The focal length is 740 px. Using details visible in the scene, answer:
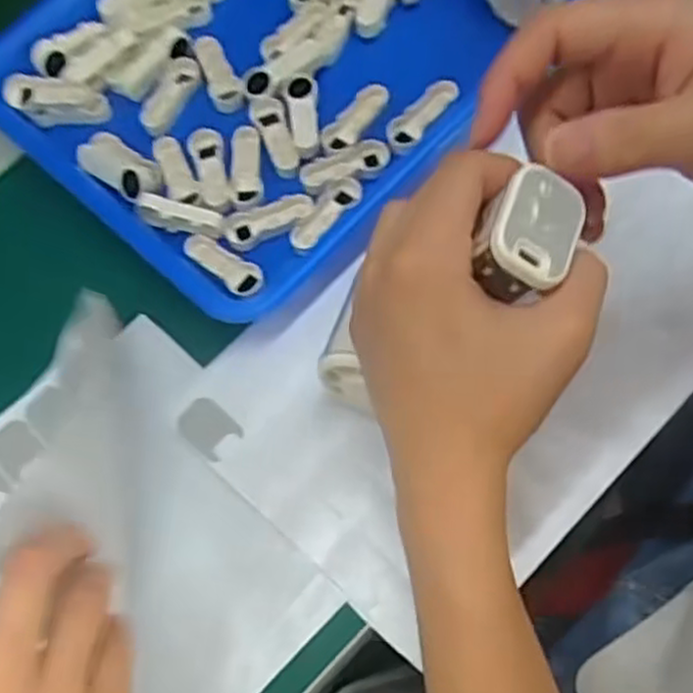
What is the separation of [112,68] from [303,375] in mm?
230

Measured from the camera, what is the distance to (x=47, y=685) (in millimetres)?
222

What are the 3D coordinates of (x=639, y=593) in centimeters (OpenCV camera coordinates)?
(21.0, 17.9, 49.4)

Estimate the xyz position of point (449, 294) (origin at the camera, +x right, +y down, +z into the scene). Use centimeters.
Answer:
(3.5, -1.4, 25.7)

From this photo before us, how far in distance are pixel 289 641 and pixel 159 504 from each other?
3.90 inches

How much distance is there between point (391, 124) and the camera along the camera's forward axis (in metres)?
0.46

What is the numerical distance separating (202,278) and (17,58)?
18.5 centimetres

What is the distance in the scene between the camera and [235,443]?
38.5 cm

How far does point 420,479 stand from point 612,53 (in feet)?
0.53

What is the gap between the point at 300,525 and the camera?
361 millimetres

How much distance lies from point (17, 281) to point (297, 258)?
0.637 feet

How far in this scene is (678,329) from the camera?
0.40 meters

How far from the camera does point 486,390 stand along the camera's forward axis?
25.6cm

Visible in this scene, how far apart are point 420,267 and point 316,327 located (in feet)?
0.51

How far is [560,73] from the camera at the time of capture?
0.30 m

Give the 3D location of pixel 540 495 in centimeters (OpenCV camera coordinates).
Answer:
(9.7, 7.7, 35.7)

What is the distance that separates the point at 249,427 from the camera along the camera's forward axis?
0.39 m

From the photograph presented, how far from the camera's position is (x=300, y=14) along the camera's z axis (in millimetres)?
496
